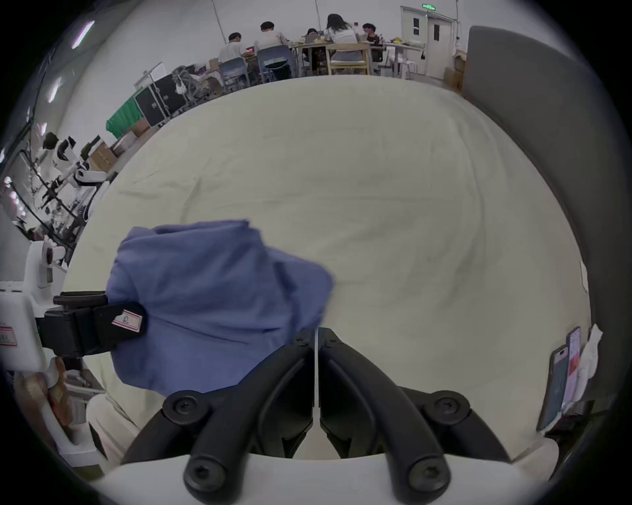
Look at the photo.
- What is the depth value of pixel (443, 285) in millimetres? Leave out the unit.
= 184
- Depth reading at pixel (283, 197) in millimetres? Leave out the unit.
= 272
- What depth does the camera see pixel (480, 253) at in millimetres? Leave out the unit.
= 193
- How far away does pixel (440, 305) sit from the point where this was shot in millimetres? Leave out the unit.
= 175
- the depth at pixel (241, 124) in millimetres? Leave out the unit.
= 452
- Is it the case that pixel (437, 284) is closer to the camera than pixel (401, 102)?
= yes
